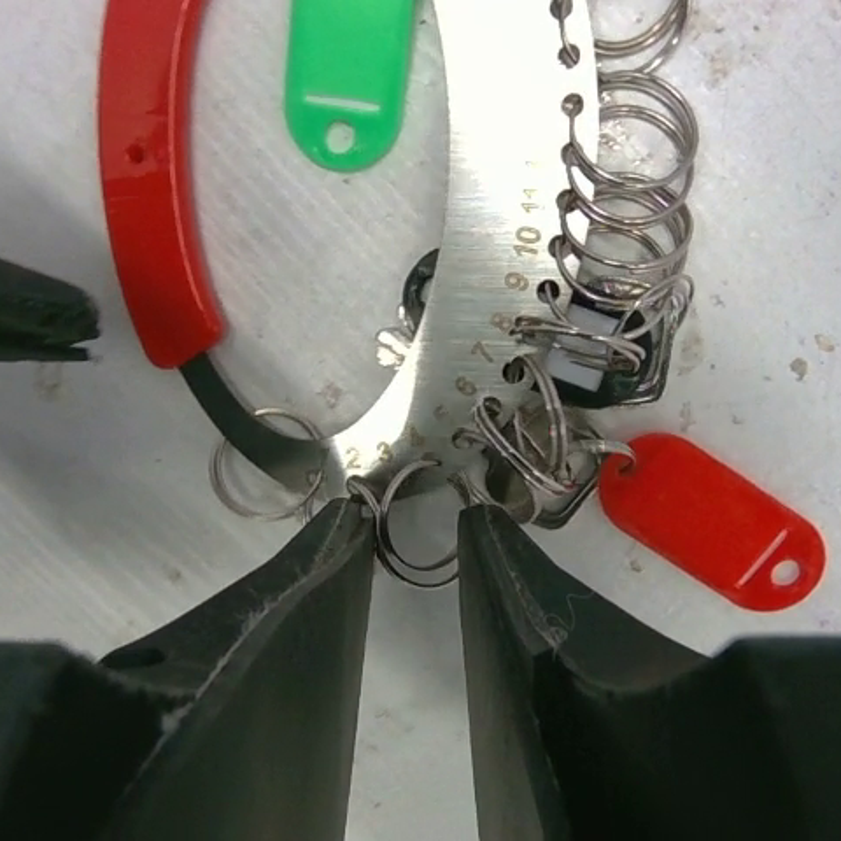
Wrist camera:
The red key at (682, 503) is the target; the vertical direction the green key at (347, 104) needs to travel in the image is down.
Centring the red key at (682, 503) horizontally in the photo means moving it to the left.
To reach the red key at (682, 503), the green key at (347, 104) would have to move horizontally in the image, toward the right.
